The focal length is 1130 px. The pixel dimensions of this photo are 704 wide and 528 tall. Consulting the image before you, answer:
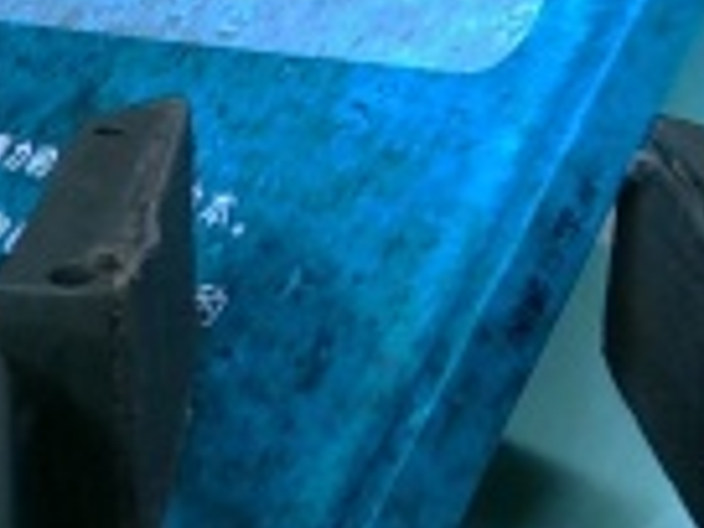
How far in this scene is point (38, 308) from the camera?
0.232ft

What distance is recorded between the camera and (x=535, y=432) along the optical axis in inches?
5.49

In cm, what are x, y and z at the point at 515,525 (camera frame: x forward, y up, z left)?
(13.5, -3.0, -1.9)

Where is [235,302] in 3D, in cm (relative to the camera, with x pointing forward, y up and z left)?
(10.2, -0.3, 1.1)

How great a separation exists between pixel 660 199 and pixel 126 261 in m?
0.04

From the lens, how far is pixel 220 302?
10.3cm

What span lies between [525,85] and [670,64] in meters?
0.01

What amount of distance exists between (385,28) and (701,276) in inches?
1.89

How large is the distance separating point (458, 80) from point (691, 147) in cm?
2.2

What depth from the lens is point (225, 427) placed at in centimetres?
9.6

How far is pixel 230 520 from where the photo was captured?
0.09 m

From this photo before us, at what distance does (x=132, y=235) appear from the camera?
77mm

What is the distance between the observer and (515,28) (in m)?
0.10

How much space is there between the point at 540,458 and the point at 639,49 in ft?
0.19

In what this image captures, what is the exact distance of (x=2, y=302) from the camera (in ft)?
0.23

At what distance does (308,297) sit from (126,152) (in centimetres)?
2.0

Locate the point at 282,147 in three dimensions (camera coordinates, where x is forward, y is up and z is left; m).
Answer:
(0.115, 0.012, 0.007)

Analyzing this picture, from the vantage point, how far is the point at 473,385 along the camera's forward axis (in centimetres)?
9.0
